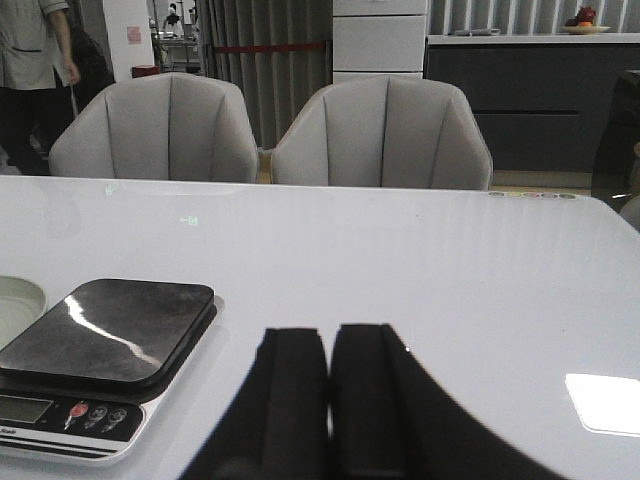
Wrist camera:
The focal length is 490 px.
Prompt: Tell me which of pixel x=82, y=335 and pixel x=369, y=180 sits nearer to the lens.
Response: Pixel x=82, y=335

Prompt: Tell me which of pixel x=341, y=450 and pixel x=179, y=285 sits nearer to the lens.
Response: Pixel x=341, y=450

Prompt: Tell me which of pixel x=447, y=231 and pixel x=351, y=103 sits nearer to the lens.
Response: Pixel x=447, y=231

